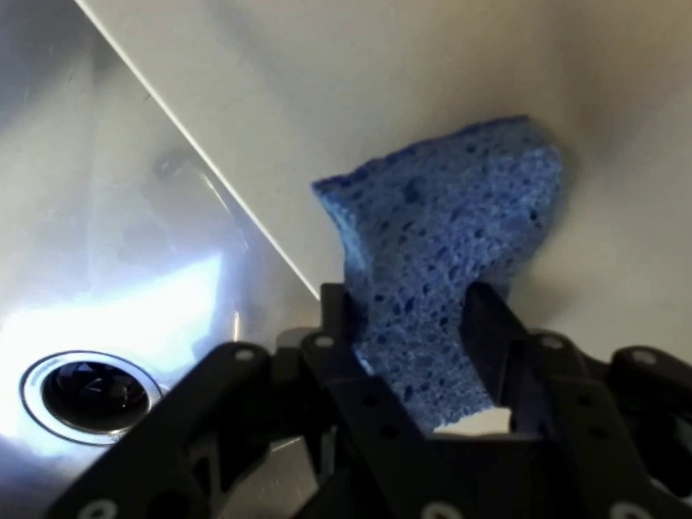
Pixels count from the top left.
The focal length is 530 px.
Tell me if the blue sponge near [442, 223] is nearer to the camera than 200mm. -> yep
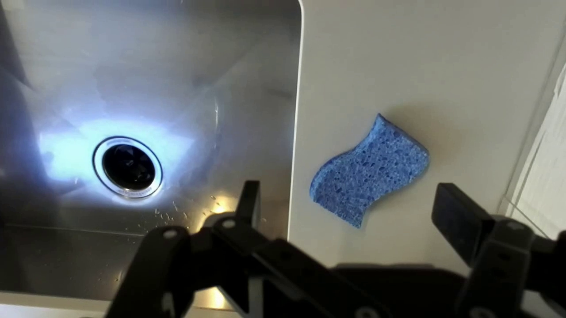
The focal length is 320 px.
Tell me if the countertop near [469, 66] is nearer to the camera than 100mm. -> nope
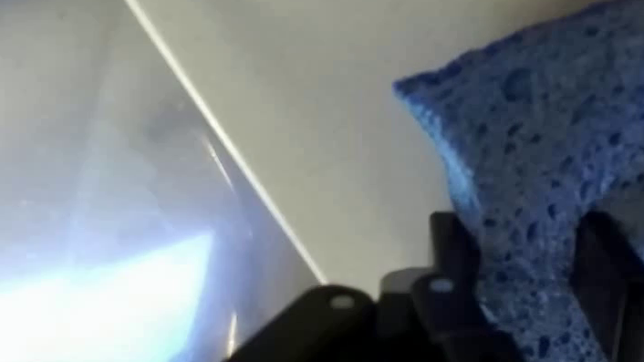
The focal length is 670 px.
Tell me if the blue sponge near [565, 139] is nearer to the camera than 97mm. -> nope
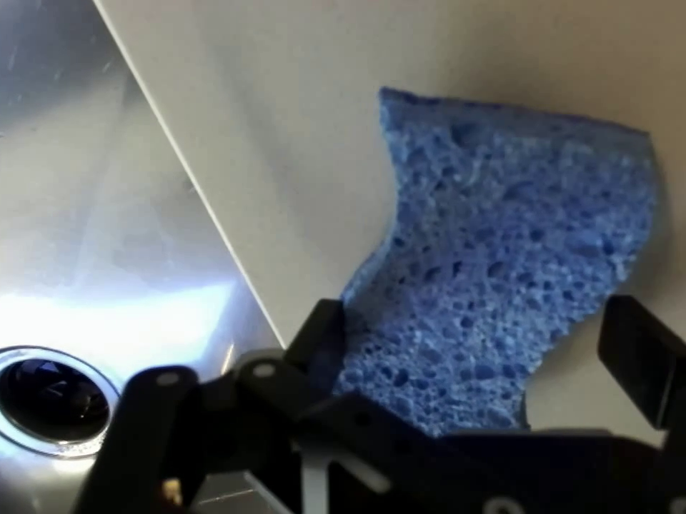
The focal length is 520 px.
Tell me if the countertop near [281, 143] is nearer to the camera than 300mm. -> yep
